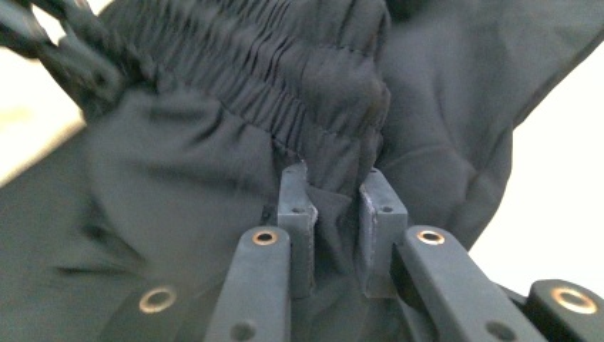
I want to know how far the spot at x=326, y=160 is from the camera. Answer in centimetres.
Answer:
10.2
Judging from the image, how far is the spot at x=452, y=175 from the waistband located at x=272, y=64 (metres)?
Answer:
0.096
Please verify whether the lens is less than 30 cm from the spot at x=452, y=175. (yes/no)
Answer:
Yes
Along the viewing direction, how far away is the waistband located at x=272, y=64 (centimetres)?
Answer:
13.8
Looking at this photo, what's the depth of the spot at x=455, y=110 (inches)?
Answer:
6.6
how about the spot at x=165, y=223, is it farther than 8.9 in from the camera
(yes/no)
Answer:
No
